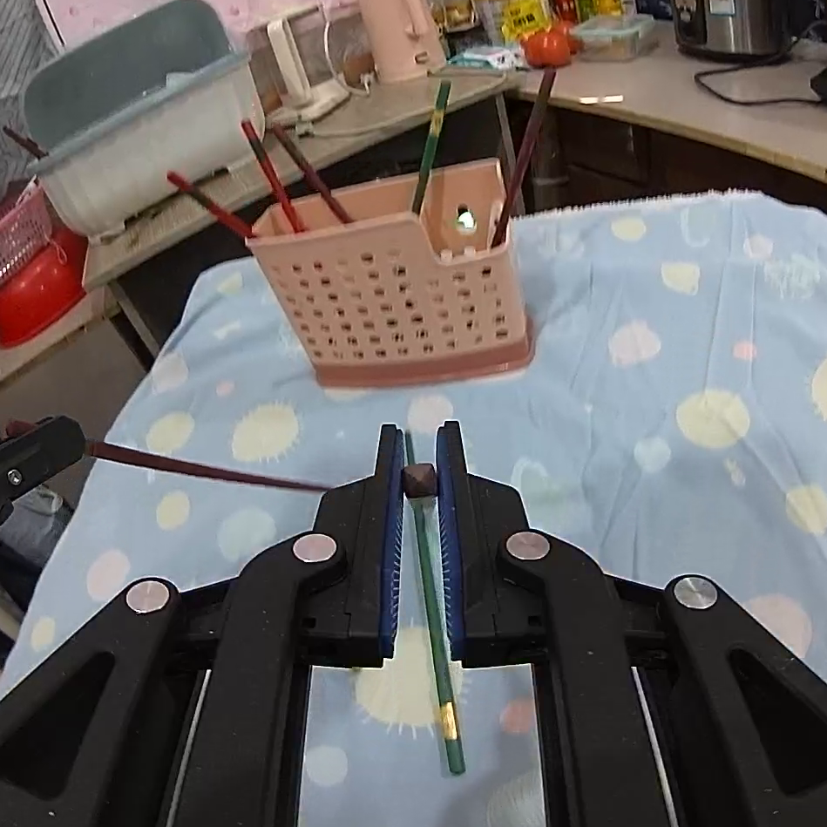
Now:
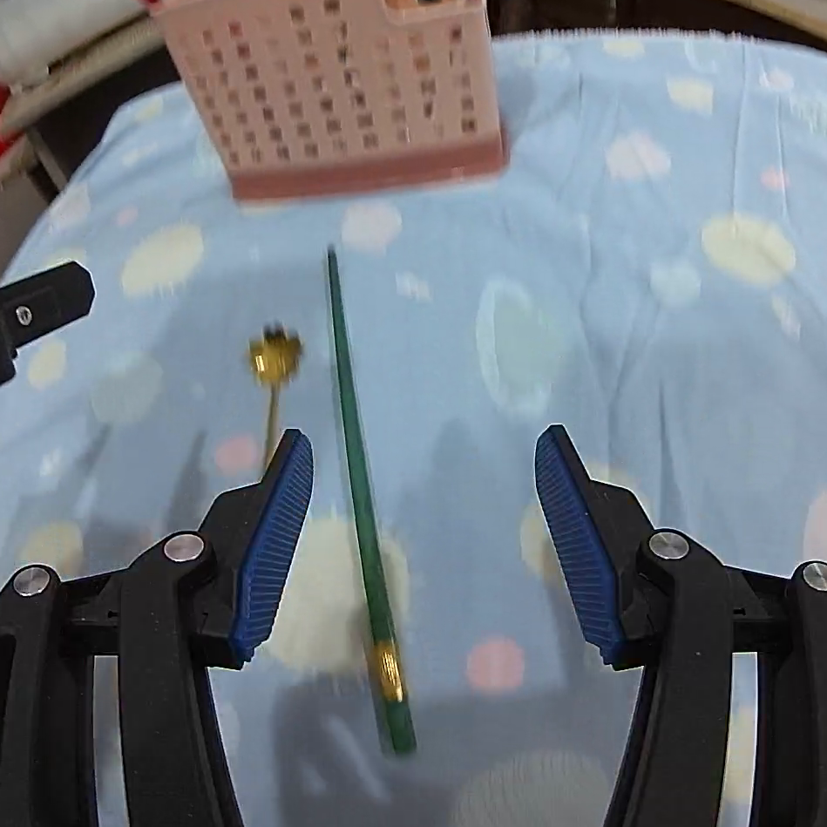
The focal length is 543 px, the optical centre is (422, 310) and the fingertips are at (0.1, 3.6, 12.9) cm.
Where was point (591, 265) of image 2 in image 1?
[591, 442]
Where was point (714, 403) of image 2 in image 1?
[673, 542]
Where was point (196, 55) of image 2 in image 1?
[287, 280]
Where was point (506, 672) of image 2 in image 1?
[526, 720]
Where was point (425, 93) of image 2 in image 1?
[467, 314]
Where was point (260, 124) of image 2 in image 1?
[339, 333]
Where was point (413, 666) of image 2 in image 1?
[465, 719]
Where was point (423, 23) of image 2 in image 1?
[463, 264]
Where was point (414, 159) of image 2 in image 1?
[461, 359]
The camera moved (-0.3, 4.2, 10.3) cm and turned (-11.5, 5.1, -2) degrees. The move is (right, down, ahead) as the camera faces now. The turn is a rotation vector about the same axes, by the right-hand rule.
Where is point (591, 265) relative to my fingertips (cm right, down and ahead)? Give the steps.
Match in image 1: (591, 442)
Lens distortion: too large to triangulate
Estimated depth ≈ 24.9 cm
Right of the camera ≈ 8.0 cm
Down from the camera ≈ -2.1 cm
Offset = (right, down, depth) − fingertips = (8.0, -2.1, 24.9) − (0.1, 3.6, 12.9) = (7.9, -5.7, 12.0) cm
Would the fingertips close on that exact spot? no
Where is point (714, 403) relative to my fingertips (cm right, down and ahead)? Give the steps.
Match in image 1: (673, 542)
Lens distortion: too large to triangulate
Estimated depth ≈ 19.0 cm
Right of the camera ≈ 11.5 cm
Down from the camera ≈ 3.7 cm
Offset = (right, down, depth) − fingertips = (11.5, 3.7, 19.0) − (0.1, 3.6, 12.9) = (11.4, 0.1, 6.1) cm
Would the fingertips close on that exact spot? no
